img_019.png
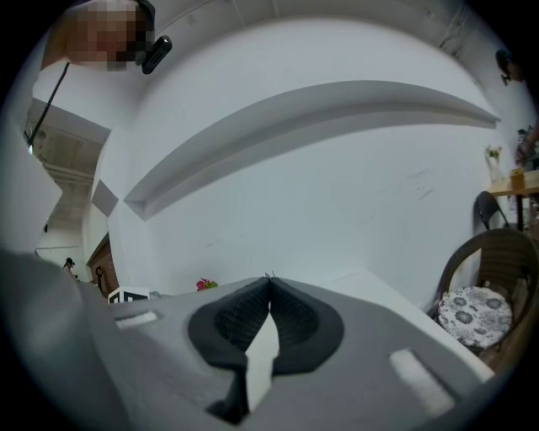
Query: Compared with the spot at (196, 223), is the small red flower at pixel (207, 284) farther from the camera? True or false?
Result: false
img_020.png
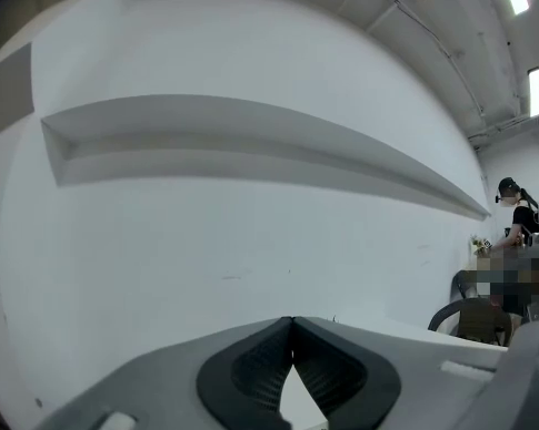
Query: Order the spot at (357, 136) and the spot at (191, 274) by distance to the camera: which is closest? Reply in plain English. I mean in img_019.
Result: Should be the spot at (357, 136).
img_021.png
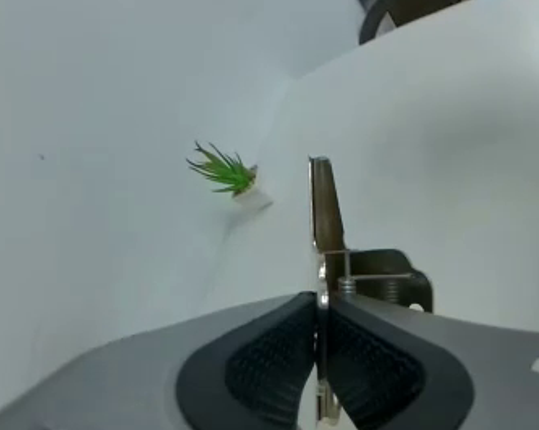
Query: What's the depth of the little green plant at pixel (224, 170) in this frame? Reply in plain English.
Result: Depth: 13.3 inches.
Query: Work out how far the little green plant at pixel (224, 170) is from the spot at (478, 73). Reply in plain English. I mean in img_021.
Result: My estimate is 13.6 inches.
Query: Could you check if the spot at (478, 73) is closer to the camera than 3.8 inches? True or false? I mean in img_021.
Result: false
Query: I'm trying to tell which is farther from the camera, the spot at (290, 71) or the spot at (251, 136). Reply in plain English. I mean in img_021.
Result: Looks like the spot at (290, 71).
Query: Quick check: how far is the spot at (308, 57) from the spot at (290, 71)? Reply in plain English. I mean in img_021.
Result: ~4.8 inches
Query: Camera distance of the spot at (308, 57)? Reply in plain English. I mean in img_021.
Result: Looks like 24.2 inches.
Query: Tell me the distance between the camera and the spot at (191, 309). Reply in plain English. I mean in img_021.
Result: Approximately 14.7 inches.
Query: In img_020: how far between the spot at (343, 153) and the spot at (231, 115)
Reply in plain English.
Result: That's roughly 17.8 inches.
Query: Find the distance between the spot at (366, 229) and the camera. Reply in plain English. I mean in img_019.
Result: 17.1 inches.
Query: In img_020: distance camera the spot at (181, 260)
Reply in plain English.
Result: That's 16.7 inches.
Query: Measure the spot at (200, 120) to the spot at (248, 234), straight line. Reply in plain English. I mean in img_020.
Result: Roughly 14.3 inches in a straight line.
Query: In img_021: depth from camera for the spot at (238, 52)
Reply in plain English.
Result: 17.8 inches or so.
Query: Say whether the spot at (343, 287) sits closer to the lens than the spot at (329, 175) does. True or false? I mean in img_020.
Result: true
